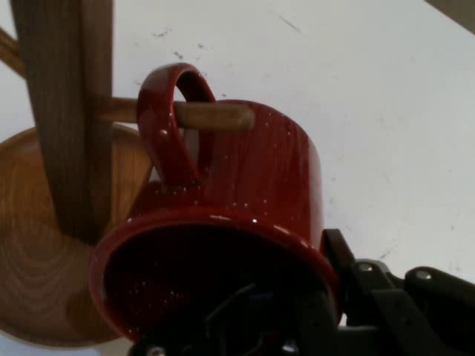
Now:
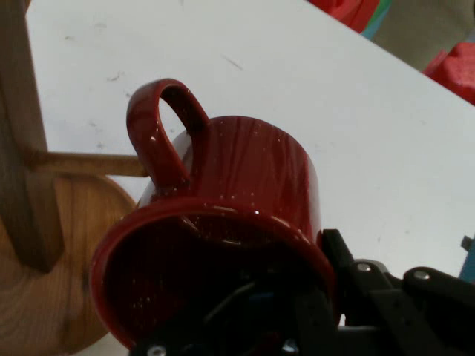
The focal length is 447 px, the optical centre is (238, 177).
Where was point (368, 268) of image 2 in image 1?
on the gripper
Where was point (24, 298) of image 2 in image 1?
[64, 271]
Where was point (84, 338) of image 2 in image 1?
hidden
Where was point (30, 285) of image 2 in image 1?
[71, 256]
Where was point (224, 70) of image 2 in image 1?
[280, 31]
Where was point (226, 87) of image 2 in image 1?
[282, 49]
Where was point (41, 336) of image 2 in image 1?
[83, 315]
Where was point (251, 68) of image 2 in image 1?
[310, 30]
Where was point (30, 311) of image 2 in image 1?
[71, 286]
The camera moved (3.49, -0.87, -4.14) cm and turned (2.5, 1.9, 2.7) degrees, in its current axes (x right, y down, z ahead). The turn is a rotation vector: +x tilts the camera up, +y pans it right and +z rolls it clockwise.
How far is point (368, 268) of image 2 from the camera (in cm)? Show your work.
Match in image 1: it moves with the camera, so can't triangulate
Depth ≈ 13.6 cm
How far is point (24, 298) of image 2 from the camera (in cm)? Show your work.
Match in image 1: (64, 271)
Lens distortion: small
Without the rotation = (64, 271) rotated by (-2.5, -1.9, -2.7) degrees = (50, 302)
Disparity in x = 50 - 24 = 26 px
Pixels from centre = 50 - 238 = -188 px
Depth = (focal length * move right - pixels from centre * move ahead) / disparity = (447 * 3.49 - (-188) * (-4.14)) / 26 = (1560.03 - 778.32) / 26 = 781.71 / 26 = 30.1 cm
